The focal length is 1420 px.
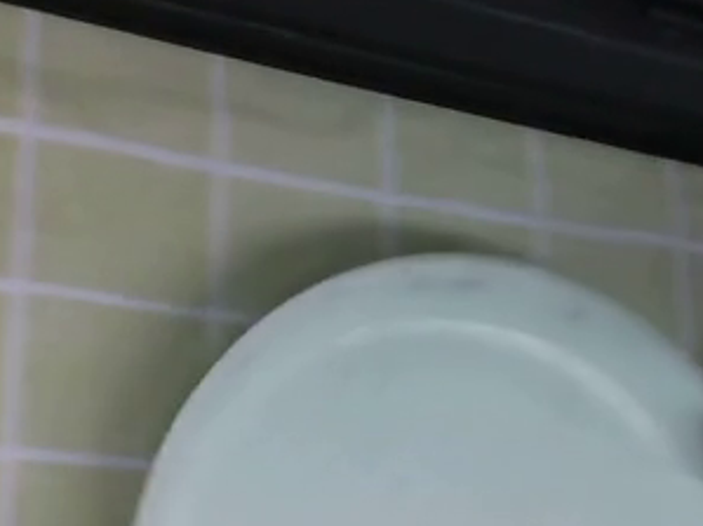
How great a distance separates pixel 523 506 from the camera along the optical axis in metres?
0.392

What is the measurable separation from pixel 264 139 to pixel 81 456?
0.363 feet

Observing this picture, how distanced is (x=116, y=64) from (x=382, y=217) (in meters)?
0.084

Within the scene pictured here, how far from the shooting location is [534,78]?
43.3cm

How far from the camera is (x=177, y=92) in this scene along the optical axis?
403 millimetres

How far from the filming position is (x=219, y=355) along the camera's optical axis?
1.225 feet

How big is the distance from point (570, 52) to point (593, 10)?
0.060 feet

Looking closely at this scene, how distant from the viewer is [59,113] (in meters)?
0.385

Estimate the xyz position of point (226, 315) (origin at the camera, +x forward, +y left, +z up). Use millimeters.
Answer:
(379, 33, -14)

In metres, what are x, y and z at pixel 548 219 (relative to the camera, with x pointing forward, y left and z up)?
(0.440, -0.061, 0.014)

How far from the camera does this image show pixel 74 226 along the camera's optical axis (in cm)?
37.3

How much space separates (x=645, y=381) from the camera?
1.391ft

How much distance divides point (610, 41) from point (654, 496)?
0.136 meters

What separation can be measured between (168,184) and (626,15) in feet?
0.512

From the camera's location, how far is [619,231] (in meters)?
0.450

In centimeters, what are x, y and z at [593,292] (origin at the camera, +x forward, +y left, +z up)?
(43.3, -7.4, -0.9)

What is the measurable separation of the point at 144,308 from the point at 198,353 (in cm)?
1.8

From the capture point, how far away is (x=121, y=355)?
0.362m
